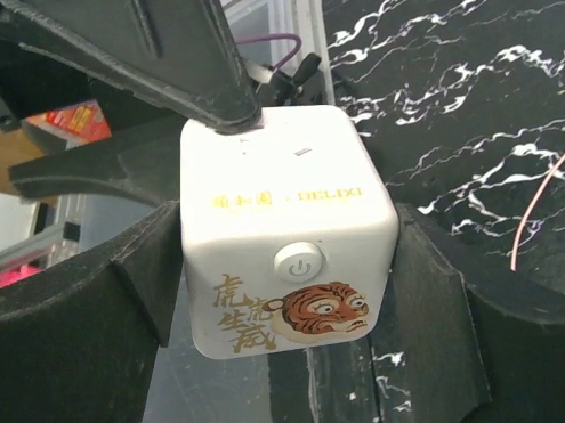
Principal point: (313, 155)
Prompt: Please provide the camera-relative position of the small white charger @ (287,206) as an (x, y, z) triple in mm, using the convention x right, y down, z forward.
Response: (-7, 13, 125)

